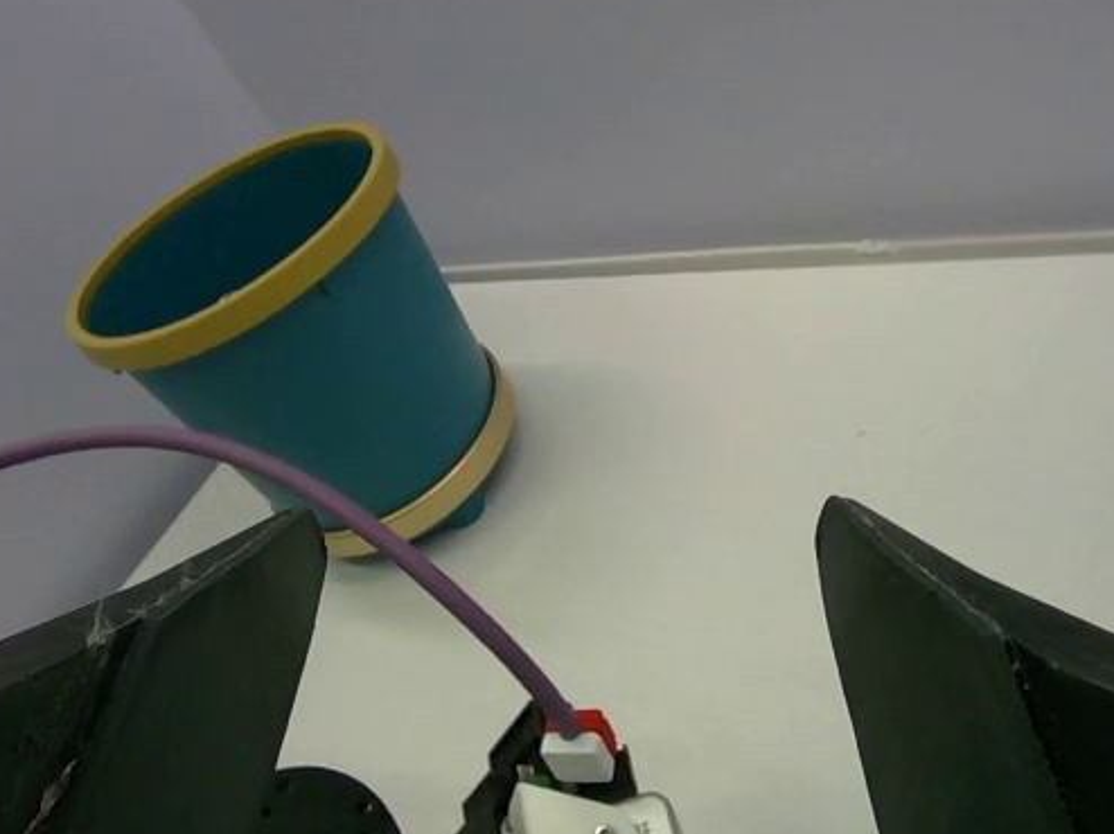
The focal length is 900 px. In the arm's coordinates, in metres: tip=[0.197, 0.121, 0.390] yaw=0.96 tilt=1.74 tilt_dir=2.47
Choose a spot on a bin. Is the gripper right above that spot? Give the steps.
Bin: at (303, 357)
Spot straight below the gripper: below the image
Gap right in the image ~ -0.252 m
Gap up in the image ~ 0.346 m
Image right, in the arm's axes = (cos(yaw), sin(yaw)) = (cos(0.96), sin(0.96)) = (0.574, 0.819)
Image up, in the arm's axes = (-sin(yaw), cos(yaw)) = (-0.819, 0.574)
Move = gap right * image right + gap up * image up = -0.252 * (0.574, 0.819) + 0.346 * (-0.819, 0.574) = (-0.428, -0.008) m
Target = tip + move = (0.197, 0.121) + (-0.428, -0.008) = (-0.231, 0.113) m
Distance to move = sqrt((-0.428)**2 + (-0.008)**2) = 0.428 m
Lined up (within 0.02 m)? 0.428 >= 0.02, so no
